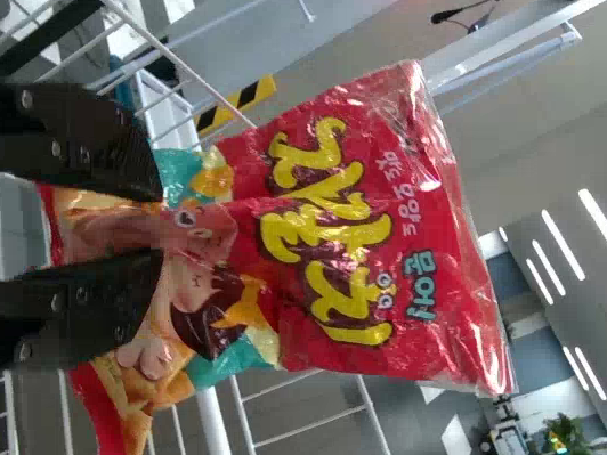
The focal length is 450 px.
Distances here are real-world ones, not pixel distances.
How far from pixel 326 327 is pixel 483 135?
4.014 ft

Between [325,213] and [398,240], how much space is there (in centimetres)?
3.6

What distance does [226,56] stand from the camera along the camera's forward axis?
5.886 feet

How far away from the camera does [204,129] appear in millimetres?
1706

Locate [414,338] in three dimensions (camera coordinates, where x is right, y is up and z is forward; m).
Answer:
(0.049, -0.049, 0.197)

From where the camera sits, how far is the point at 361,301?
0.626ft

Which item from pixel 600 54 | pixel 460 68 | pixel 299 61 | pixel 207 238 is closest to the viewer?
pixel 207 238

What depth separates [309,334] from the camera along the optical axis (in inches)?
8.22

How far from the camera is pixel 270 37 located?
5.655 feet

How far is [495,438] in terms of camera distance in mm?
7811

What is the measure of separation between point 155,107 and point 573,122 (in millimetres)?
1230

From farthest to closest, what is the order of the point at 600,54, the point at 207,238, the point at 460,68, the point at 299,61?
the point at 299,61, the point at 600,54, the point at 460,68, the point at 207,238

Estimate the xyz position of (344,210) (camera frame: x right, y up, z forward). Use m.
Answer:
(0.018, 0.008, 0.199)

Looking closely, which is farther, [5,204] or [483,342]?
[5,204]

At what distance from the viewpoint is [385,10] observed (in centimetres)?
153.6

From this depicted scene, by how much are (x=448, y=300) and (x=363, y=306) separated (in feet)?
0.13

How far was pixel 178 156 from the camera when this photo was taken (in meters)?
0.23

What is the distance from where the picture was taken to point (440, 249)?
0.667ft

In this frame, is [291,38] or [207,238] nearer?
[207,238]

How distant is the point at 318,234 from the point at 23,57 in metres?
1.74

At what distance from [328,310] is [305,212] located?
4.4 cm

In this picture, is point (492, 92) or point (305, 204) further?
point (492, 92)

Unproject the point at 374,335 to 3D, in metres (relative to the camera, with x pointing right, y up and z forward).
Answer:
(0.031, -0.047, 0.196)
